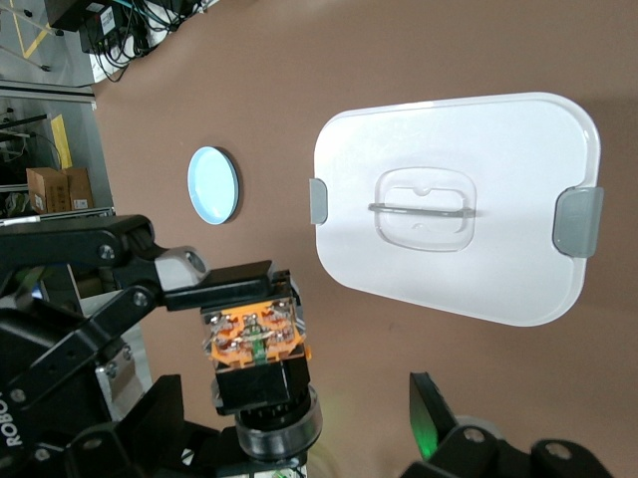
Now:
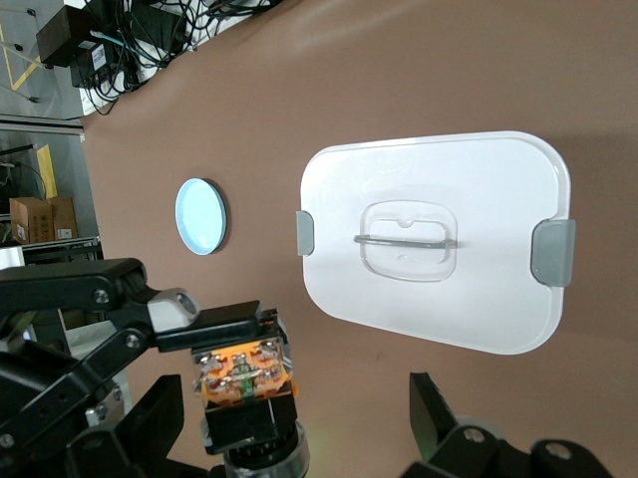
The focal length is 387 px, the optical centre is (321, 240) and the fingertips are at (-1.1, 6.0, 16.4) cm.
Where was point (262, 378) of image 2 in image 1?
[274, 340]
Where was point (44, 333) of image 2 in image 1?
[59, 296]
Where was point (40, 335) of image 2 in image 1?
[54, 297]
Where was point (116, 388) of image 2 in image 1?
[126, 348]
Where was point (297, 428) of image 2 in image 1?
[310, 392]
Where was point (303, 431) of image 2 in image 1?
[316, 395]
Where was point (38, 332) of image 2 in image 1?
[52, 294]
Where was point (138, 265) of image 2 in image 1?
[145, 222]
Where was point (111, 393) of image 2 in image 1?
[121, 352]
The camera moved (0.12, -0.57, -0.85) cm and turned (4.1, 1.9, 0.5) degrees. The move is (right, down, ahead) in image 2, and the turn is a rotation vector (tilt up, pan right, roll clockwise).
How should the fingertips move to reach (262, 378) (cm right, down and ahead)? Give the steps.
In image 1: (274, 340)
Lens distortion: small
With the camera's turn undone = (274, 340) rotated by (-4.1, -1.9, -0.5) degrees = (261, 371)
Parallax in y = 371 - 378 = -7 px, too small to triangulate
Depth by eye ≈ 13.4 cm
Right of the camera = (x - centre x) × depth / focal length = (262 - 321) × 13.4 / 387 = -2.0 cm
Down from the camera = (y - centre y) × depth / focal length = (378 - 240) × 13.4 / 387 = 4.8 cm
Offset = (right, down, depth) - fingertips = (-2.0, 4.8, 13.4) - (-1.1, 6.0, 16.4) = (-0.9, -1.2, -3.0) cm
Between the fingers? maybe
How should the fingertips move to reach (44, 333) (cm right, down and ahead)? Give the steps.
In image 1: (59, 296)
Lens distortion: small
With the camera's turn undone = (59, 296) rotated by (-4.1, -1.9, -0.5) degrees = (37, 329)
Parallax in x = 37 - 44 = -7 px, too small to triangulate
Depth by eye ≈ 21.0 cm
Right of the camera ≈ -15.2 cm
Down from the camera ≈ 5.1 cm
Offset = (right, down, depth) - fingertips = (-15.2, 5.1, 21.0) - (-1.1, 6.0, 16.4) = (-14.1, -0.9, 4.6) cm
Between the fingers? no
